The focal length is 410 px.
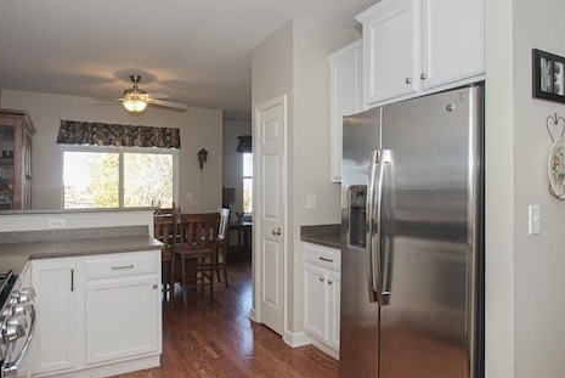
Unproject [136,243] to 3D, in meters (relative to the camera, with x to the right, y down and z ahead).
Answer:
(-1.03, 0.39, 2.84)

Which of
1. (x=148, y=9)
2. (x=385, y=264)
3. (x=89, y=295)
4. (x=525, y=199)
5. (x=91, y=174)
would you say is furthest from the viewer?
(x=91, y=174)

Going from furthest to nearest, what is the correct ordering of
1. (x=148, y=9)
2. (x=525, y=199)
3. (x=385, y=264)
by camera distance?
(x=148, y=9) > (x=385, y=264) > (x=525, y=199)

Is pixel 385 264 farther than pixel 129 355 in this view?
No

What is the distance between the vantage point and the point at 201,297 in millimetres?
4812

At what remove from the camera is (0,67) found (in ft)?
15.1

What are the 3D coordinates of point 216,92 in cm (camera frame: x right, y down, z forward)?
(-95, -138, 593)

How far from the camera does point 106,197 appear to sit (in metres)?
6.24

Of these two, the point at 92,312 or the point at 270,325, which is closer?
the point at 92,312

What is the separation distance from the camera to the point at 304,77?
3.41 m

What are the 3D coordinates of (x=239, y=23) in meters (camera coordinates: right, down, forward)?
(-0.36, -1.37, 3.46)

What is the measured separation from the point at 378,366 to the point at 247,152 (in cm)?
637

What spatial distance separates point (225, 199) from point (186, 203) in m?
1.11

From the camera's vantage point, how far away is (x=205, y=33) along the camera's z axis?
3.69 m

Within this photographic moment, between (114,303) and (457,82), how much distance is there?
2438 mm

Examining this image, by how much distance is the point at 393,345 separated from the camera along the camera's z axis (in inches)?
81.0

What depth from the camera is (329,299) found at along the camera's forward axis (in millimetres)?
2965

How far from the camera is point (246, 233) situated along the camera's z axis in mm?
8036

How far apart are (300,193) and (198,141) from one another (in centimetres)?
402

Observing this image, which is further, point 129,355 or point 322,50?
point 322,50

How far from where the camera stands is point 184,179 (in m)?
6.82

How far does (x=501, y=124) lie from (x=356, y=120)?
846 millimetres

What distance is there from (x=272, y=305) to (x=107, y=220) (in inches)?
62.4
